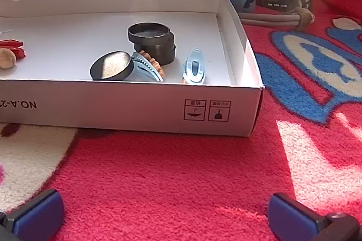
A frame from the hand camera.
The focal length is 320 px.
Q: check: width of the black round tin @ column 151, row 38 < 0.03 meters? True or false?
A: False
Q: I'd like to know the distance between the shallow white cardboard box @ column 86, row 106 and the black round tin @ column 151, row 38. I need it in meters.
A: About 0.087 meters
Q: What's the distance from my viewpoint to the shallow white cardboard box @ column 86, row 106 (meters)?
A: About 0.186 meters
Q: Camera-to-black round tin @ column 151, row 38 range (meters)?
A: About 0.244 meters
